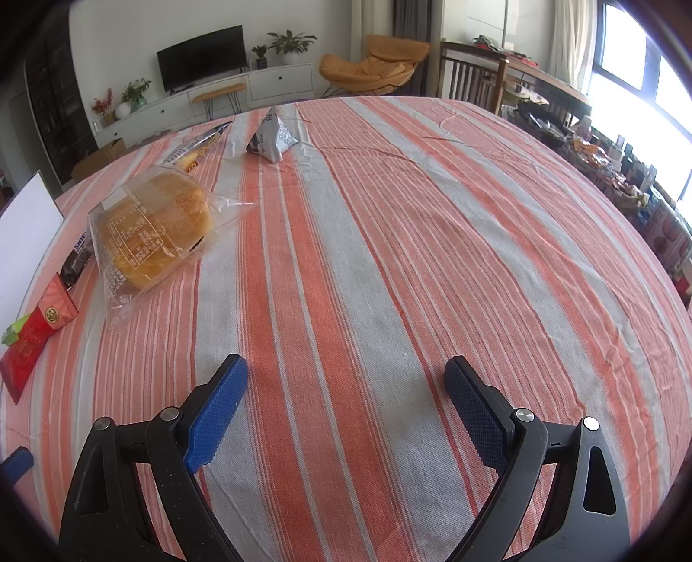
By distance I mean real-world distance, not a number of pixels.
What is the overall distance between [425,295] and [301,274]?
7.1 centimetres

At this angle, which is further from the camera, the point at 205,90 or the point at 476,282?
the point at 205,90

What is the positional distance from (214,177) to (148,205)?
12.3cm

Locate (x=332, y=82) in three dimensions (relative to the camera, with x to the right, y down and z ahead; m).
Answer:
(-0.062, -1.395, 1.437)

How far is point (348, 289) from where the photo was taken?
0.146m

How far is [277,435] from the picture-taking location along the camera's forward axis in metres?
0.100

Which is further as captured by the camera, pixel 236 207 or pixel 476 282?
pixel 236 207

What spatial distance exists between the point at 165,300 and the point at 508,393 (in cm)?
20.3

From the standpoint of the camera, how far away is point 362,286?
0.146 metres

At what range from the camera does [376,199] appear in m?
0.197

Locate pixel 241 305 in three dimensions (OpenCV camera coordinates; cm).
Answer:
(-5.6, 1.1, 14.0)

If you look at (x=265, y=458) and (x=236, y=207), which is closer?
(x=265, y=458)

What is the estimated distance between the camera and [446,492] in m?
0.081

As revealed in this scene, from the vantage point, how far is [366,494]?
0.274ft

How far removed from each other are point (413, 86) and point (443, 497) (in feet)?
8.667

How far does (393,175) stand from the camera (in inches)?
8.64

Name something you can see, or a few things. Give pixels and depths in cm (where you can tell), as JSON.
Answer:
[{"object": "orange chair", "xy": [371, 65], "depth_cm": 153.8}, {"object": "grey triangular pouch", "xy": [270, 138], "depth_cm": 22.9}, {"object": "long dark packet", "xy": [194, 149], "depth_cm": 23.2}, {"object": "TV stand", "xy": [242, 88], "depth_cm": 177.5}, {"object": "cluttered wooden table", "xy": [545, 76]}]

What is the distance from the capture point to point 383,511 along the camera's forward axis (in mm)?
78
